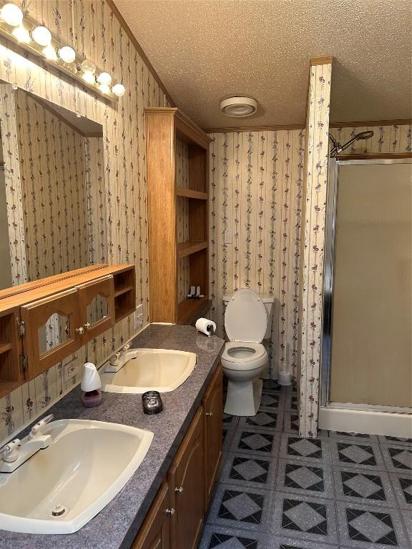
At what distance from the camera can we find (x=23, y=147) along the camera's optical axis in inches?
55.7

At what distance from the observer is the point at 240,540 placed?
198cm

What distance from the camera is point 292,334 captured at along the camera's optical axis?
12.6 feet

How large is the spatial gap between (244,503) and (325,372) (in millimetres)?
1141

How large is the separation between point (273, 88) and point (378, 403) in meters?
2.37

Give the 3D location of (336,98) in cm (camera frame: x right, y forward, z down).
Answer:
(95, 302, -129)

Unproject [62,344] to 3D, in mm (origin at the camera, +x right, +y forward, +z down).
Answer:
(-497, 1433, 244)

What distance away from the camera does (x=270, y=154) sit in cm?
364

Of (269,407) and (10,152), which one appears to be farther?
(269,407)

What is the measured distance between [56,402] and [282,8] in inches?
83.9

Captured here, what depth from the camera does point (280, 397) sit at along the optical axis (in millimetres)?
3537

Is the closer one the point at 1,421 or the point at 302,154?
the point at 1,421

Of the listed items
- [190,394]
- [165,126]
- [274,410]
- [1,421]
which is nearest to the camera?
[1,421]

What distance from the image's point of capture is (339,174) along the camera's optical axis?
285cm

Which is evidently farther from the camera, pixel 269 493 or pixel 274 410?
pixel 274 410

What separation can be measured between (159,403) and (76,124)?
3.99 feet

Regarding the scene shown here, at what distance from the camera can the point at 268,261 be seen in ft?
12.4

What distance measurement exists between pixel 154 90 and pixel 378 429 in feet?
9.25

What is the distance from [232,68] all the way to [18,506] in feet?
8.43

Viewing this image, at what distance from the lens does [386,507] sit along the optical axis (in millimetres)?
2207

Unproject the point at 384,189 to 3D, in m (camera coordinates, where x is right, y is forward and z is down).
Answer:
(1.23, 2.84, -0.59)

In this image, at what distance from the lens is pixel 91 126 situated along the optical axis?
190 centimetres

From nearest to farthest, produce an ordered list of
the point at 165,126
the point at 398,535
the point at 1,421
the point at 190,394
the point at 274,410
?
the point at 1,421 < the point at 190,394 < the point at 398,535 < the point at 165,126 < the point at 274,410
